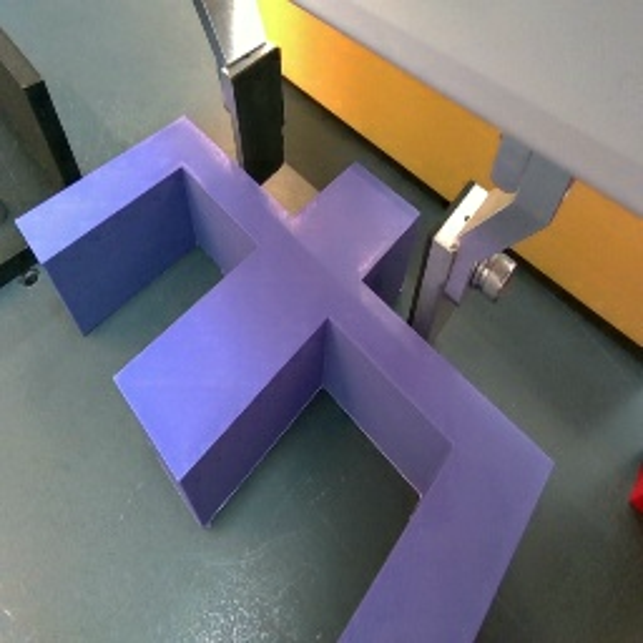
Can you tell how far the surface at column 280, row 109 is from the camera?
16.6 centimetres.
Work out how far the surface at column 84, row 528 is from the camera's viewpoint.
11.4 centimetres.
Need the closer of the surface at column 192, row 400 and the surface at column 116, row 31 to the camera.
The surface at column 192, row 400.
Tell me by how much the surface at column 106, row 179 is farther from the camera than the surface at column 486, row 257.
3.1 centimetres.
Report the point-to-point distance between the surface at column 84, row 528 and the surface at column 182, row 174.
9.4 centimetres.
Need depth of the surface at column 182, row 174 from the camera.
14.4 centimetres.
